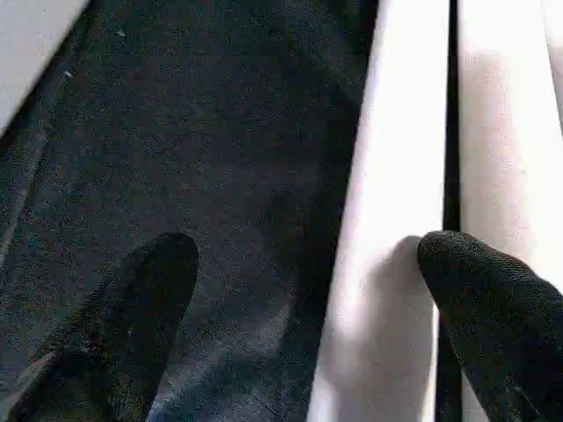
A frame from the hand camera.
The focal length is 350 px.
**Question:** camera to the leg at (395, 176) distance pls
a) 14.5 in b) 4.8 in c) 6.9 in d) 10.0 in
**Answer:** b

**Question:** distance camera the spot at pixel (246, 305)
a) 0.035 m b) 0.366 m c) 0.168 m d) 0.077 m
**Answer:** c

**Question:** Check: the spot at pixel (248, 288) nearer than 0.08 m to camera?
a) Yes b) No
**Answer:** b

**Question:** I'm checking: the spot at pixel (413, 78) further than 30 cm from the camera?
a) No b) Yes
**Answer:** a

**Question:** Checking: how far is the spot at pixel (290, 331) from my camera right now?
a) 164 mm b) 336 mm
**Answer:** a

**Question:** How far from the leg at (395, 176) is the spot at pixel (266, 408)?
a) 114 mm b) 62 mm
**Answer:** a

